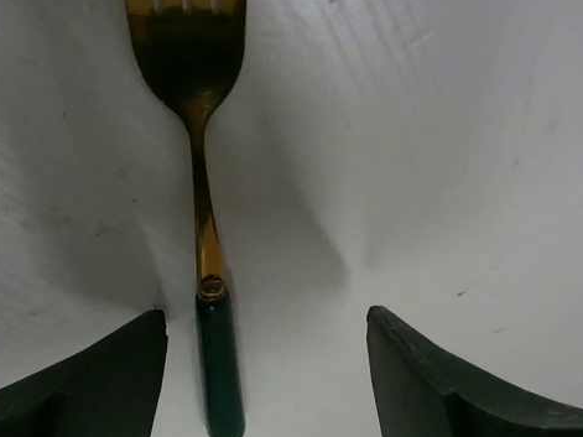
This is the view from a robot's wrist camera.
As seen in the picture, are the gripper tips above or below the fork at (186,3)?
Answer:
below
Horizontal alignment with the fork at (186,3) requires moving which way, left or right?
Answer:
left
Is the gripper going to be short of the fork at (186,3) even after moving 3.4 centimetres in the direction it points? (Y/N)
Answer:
N
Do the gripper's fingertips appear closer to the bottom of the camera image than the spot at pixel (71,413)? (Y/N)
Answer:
N
